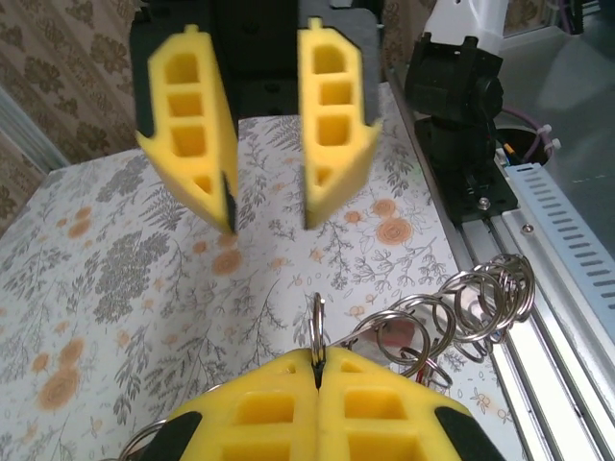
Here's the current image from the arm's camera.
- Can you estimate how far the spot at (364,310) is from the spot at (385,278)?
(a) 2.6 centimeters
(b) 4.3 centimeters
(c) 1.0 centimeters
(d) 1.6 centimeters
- (b)
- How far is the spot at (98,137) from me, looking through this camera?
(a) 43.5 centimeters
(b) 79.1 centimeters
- (b)
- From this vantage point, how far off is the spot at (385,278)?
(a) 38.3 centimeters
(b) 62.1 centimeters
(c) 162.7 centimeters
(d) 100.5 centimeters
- (a)
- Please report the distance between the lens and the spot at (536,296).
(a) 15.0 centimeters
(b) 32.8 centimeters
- (b)
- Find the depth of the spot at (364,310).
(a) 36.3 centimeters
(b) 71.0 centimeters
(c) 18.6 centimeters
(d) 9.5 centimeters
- (a)
